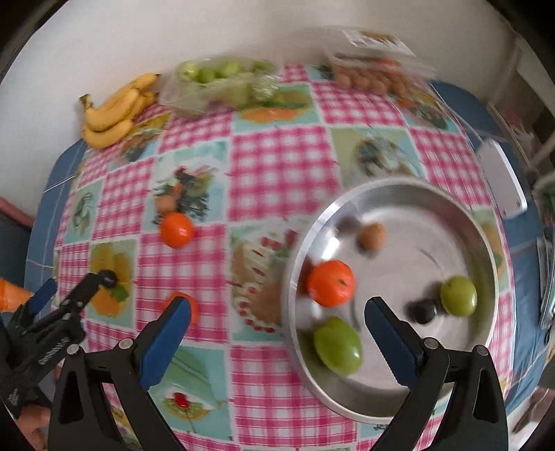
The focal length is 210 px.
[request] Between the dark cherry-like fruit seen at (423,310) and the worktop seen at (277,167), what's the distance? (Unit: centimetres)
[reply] Somewhere around 21.4 cm.
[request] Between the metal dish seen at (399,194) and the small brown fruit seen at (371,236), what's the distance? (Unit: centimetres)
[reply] Somewhere around 5.6 cm.
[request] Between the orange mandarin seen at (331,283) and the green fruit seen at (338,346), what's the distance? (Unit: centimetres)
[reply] Somewhere around 5.1 cm.
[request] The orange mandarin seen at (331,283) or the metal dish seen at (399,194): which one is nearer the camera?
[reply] The nearer one is the orange mandarin.
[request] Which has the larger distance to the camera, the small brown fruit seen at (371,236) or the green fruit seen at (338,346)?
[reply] The small brown fruit, I'd say.
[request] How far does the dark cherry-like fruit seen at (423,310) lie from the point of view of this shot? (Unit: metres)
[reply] Close to 0.151 m.
